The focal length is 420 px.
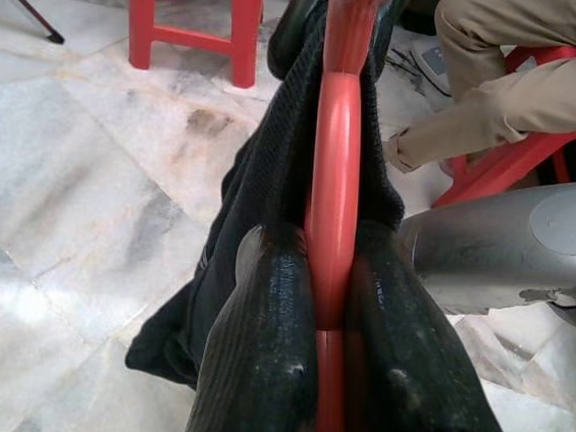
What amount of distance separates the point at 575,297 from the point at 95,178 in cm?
92.1

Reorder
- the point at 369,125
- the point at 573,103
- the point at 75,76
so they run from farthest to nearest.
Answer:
1. the point at 75,76
2. the point at 573,103
3. the point at 369,125

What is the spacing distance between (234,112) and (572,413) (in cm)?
111.1

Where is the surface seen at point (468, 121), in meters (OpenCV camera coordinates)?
(0.351, -0.183, 0.798)

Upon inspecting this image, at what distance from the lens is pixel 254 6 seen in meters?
0.971

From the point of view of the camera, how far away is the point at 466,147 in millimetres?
831

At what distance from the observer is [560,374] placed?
1.032m

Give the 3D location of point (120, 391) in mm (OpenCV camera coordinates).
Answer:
(-306, 323, 755)

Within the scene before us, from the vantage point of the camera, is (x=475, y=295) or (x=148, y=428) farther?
(x=148, y=428)

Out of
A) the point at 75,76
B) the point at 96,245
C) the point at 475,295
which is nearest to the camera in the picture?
the point at 475,295

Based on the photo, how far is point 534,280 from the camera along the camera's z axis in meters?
0.271

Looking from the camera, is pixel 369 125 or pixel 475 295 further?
pixel 475 295

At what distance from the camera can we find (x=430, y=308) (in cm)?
6.4

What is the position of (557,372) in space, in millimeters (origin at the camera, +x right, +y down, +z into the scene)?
(676, 393, 1033)

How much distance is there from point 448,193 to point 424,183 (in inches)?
4.61

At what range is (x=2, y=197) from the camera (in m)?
0.870

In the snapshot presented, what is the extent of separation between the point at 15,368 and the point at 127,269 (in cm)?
25.3

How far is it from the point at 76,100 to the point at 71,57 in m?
0.147

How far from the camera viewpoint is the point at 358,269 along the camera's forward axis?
7.3 centimetres

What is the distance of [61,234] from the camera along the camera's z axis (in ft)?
2.813

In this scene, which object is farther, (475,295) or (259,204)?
(475,295)

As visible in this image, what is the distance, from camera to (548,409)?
3.195ft

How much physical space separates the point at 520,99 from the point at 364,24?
2.614 ft
